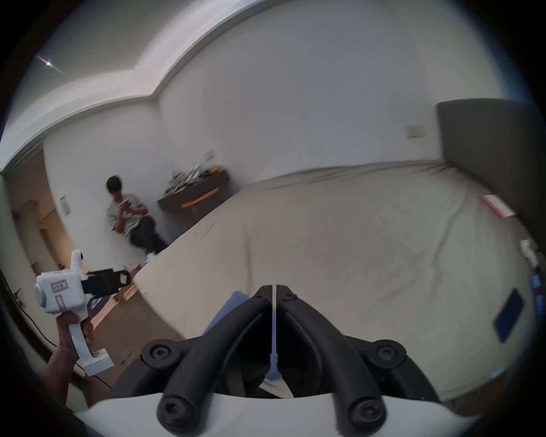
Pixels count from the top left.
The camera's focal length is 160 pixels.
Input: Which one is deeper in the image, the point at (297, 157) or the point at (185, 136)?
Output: point at (185, 136)
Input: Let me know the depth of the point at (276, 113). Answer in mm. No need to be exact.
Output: 1260
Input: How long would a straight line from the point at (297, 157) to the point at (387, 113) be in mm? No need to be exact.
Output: 908
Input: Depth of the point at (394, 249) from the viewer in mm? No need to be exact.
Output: 383
